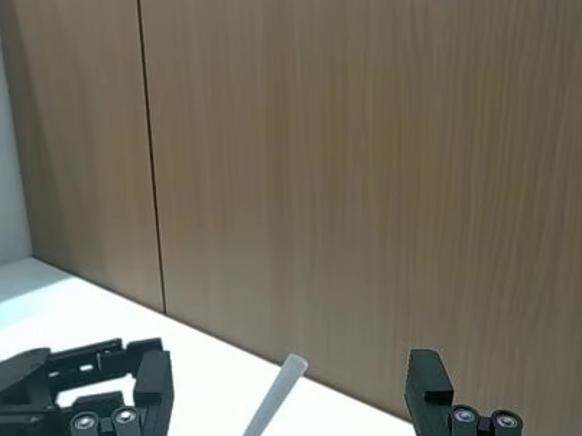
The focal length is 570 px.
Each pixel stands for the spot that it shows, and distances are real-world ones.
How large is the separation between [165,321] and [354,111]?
37.9cm

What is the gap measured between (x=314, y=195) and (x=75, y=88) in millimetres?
407

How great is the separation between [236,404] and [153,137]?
31.8cm

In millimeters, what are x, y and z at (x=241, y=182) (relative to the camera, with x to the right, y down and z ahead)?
(-50, -36, 579)

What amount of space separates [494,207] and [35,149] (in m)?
0.714

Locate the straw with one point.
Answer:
(265, 422)

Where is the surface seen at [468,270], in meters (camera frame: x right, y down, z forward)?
(0.134, 0.040, 0.438)

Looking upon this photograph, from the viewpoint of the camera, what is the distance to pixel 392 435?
48.8 centimetres

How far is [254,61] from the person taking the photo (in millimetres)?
529

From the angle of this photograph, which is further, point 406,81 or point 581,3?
point 406,81

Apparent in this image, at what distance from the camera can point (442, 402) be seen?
0.509 ft

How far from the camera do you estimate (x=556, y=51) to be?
0.364 m

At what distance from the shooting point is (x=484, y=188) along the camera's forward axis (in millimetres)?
415

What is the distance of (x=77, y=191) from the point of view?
2.658 feet

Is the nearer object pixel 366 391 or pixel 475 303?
pixel 475 303

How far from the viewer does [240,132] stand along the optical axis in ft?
1.849

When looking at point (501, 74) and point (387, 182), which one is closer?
point (501, 74)

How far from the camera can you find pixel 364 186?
483mm
